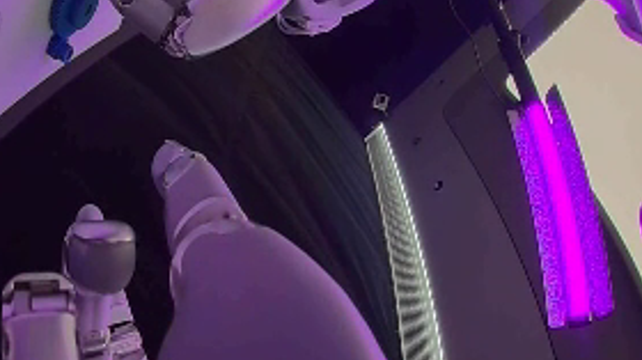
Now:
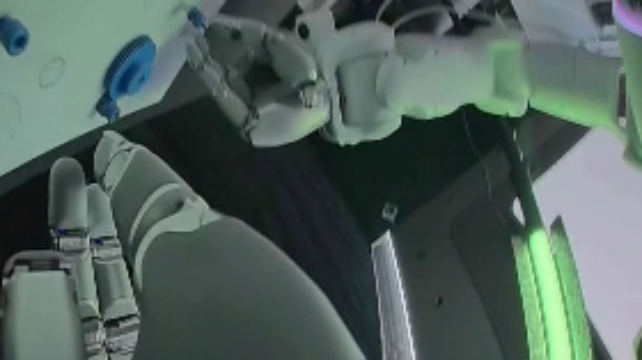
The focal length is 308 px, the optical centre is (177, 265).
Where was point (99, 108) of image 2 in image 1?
[50, 52]
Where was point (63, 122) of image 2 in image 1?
[13, 76]
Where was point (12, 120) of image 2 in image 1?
out of view
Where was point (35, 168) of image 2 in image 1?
out of view
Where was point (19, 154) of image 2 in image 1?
out of view
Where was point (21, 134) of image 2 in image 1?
out of view
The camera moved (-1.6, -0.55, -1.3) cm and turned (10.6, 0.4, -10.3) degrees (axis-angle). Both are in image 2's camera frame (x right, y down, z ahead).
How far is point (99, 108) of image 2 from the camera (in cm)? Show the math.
Match in image 1: (50, 52)
Lens distortion: too large to triangulate
Estimated depth: about 28.9 cm
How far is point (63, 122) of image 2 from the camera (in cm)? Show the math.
Match in image 1: (13, 76)
Lens distortion: too large to triangulate
Estimated depth: about 26.7 cm
